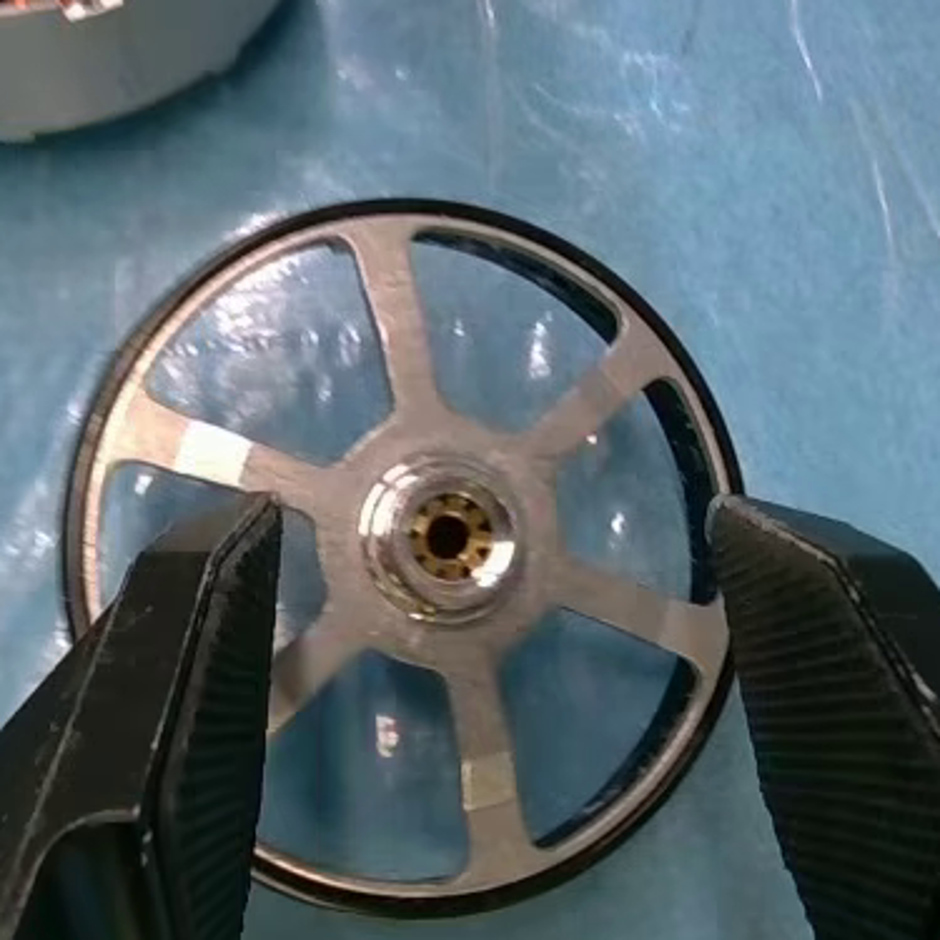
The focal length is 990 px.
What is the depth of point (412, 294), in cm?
11.7
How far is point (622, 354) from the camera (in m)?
0.121
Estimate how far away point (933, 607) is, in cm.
7.4
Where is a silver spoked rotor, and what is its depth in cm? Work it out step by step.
Pixel: (442, 557)
Edges: (213, 267), (631, 828)
Apparent span = √((631 − 213)² + (828 − 267)²) = 700 px
Physical span ≈ 8.1 cm
Depth = focal length × physical span / apparent span = 990 × 8.1 / 700 = 11.5 cm
